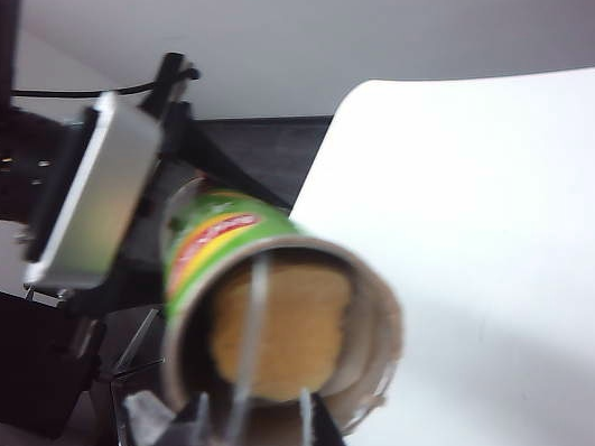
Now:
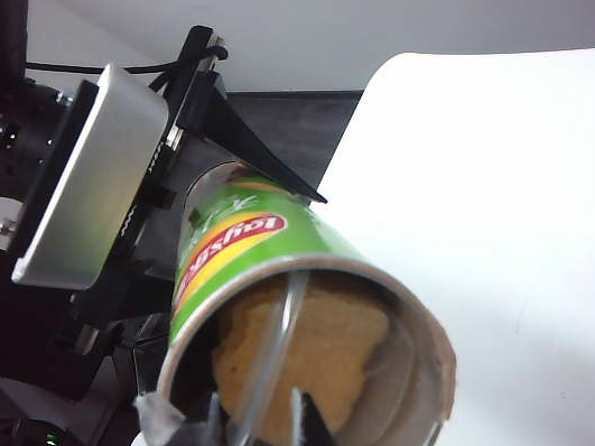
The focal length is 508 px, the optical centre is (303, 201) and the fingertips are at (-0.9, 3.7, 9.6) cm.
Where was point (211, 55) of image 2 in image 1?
[183, 79]
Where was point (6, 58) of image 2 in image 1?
out of view
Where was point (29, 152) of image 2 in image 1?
[22, 173]
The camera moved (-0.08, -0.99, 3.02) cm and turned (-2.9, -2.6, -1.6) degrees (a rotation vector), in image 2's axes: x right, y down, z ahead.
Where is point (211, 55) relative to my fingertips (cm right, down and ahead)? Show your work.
Same point in image 1: (183, 79)
Lens distortion: small
With the camera's turn undone = (183, 79) rotated by (2.9, 2.6, 1.6) degrees = (209, 50)
Parallax in y = 50 - 55 = -5 px, too small to triangulate
Depth ~ 25.2 cm
Right of the camera = (x - centre x) * depth / focal length = (211 - 303) * 25.2 / 508 = -4.6 cm
Down from the camera = (y - centre y) * depth / focal length = (55 - 201) * 25.2 / 508 = -7.2 cm
Offset = (right, down, depth) - fingertips = (-4.6, -7.2, 25.2) - (-0.9, 3.7, 9.6) = (-3.7, -10.9, 15.6) cm
Between the fingers? no
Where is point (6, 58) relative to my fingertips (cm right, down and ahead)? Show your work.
Same point in image 1: out of view, so can't triangulate
Depth ~ 22.3 cm
Right of the camera ~ -12.9 cm
Down from the camera ~ -6.2 cm
Offset = (right, down, depth) - fingertips = (-12.9, -6.2, 22.3) - (-0.9, 3.7, 9.6) = (-12.0, -9.9, 12.7) cm
Between the fingers? no
